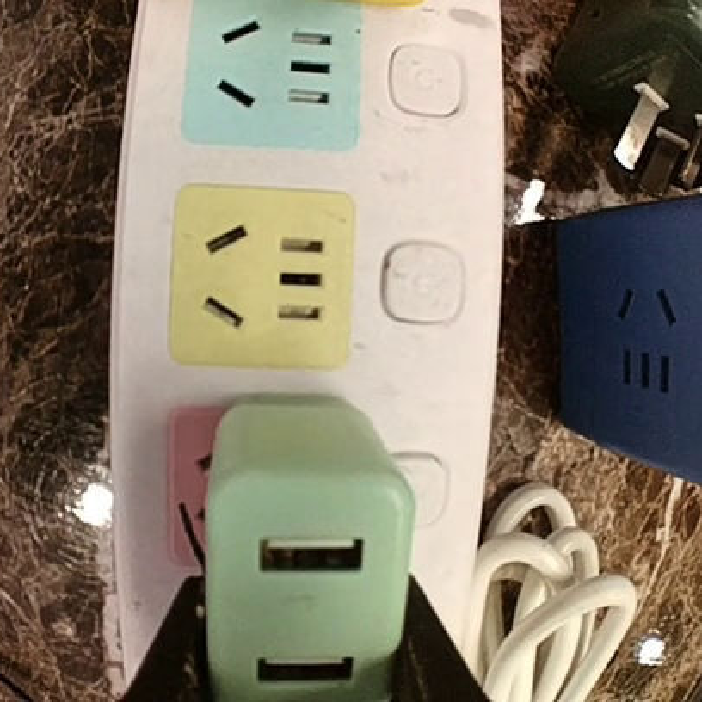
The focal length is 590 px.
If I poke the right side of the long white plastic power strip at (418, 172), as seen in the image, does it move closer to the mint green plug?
Yes.

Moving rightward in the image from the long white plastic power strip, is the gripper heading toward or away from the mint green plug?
Away from.

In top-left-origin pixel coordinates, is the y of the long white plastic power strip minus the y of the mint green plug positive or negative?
Negative.

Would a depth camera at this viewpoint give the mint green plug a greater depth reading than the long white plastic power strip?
No.

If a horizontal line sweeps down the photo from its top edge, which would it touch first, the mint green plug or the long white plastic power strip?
The long white plastic power strip.

